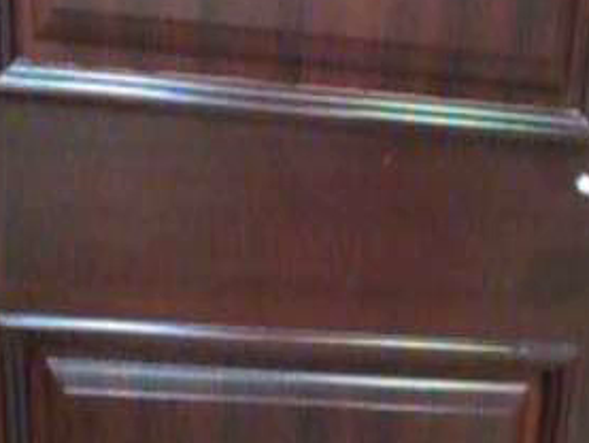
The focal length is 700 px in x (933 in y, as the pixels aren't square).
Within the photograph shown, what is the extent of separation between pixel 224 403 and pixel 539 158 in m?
0.283

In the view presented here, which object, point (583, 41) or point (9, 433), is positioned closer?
point (583, 41)

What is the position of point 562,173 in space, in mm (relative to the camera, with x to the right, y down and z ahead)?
(205, -28, 517)

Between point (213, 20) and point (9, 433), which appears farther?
point (9, 433)

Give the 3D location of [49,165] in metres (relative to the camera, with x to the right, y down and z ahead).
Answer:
(-0.175, -0.029, 0.520)

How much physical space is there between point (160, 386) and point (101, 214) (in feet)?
0.358

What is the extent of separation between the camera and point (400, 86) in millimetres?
510

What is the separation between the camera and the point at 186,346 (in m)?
0.541

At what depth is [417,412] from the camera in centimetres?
54.9

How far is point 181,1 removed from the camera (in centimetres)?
50.3

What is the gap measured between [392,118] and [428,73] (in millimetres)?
36

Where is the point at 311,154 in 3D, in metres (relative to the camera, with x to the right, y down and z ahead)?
(0.013, -0.036, 0.516)

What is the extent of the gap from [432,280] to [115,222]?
24.1cm

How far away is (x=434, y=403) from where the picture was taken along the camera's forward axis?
54.7cm

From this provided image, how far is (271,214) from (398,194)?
0.317 feet

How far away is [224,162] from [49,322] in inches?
6.39

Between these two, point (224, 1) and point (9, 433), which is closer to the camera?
point (224, 1)

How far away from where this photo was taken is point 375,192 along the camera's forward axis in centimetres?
52.1

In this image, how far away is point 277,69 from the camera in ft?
1.668

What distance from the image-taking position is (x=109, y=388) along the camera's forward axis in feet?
1.793

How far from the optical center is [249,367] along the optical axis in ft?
1.782
